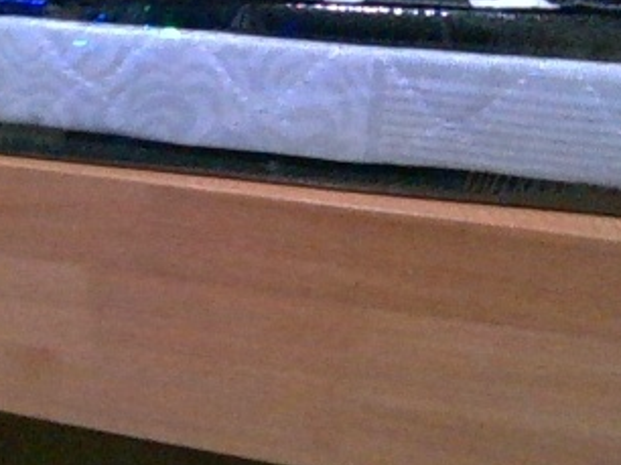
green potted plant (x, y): Not in frame
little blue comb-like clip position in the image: Little blue comb-like clip not found
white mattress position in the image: (252, 94)
